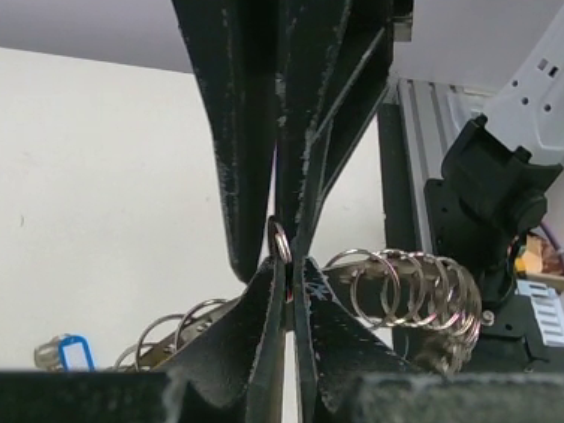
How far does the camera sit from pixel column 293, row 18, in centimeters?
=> Around 14.1 centimeters.
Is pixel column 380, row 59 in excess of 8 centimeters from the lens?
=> Yep.
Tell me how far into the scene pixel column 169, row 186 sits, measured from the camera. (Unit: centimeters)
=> Around 60.5 centimeters.
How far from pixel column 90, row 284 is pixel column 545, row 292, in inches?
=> Around 16.6 inches.
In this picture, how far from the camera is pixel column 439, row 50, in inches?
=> Around 30.4 inches.
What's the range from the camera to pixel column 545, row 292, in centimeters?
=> Around 55.8 centimeters.
